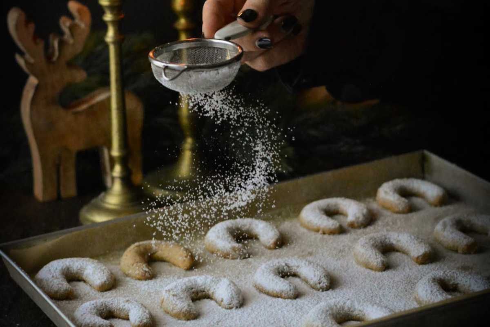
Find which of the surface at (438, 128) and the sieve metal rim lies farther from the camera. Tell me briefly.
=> I'd go with the surface at (438, 128).
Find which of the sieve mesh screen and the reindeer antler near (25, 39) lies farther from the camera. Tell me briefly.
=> I'd go with the reindeer antler.
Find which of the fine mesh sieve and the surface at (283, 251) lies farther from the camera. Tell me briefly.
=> I'd go with the surface at (283, 251).
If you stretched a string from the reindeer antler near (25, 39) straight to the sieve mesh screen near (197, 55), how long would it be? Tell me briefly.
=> I'd say 0.327 m.
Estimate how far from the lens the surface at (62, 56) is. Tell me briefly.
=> Around 1.166 m.
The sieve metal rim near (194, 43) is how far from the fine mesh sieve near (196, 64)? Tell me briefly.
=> approx 0.030 m
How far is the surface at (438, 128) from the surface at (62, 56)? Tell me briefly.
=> roughly 0.451 m
